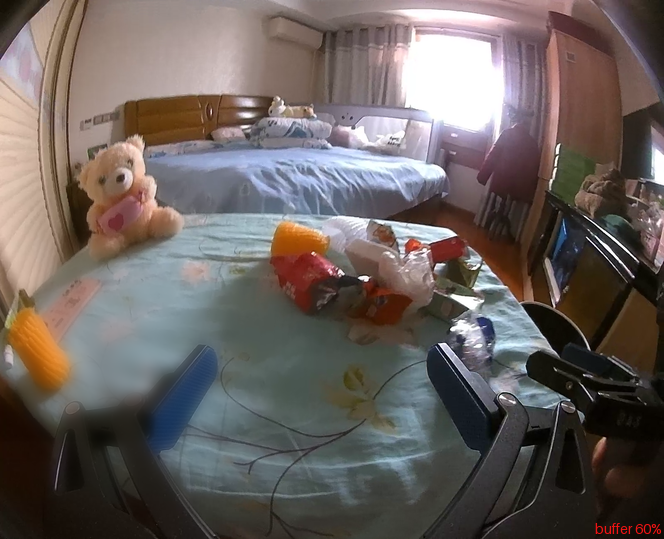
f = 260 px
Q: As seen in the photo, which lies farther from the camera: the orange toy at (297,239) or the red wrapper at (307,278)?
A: the orange toy
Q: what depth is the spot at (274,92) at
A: 100.5 inches
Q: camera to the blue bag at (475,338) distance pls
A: 7.6 inches
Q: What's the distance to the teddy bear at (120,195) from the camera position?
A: 12.6 inches
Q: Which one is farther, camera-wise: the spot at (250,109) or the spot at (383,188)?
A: the spot at (250,109)
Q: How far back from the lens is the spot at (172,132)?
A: 72.2 inches
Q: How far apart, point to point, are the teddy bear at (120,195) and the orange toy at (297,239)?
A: 12.5 inches
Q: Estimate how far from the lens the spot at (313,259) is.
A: 11.2 inches
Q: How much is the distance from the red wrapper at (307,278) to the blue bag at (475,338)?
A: 7.1 inches
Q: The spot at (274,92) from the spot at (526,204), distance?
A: 120.7 inches
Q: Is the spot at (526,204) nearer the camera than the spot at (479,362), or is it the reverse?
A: the spot at (479,362)
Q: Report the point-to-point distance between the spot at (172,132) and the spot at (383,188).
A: 82.2 inches
